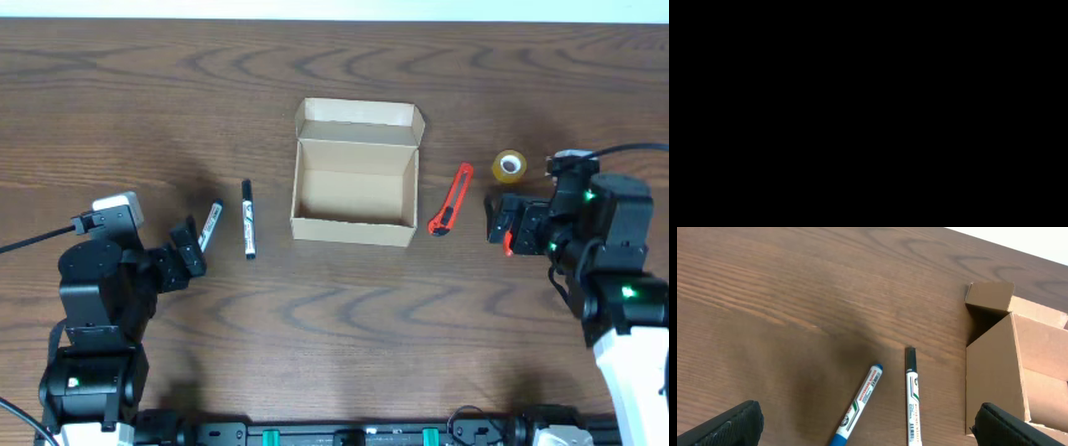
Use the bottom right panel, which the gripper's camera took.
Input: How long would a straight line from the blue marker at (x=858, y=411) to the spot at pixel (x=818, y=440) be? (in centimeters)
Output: Approx. 5.5 cm.
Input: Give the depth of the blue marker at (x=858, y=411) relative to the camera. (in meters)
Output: Approx. 0.272 m.
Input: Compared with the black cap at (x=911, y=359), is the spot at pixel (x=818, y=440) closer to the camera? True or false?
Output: True.
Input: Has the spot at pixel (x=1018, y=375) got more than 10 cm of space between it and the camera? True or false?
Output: True.
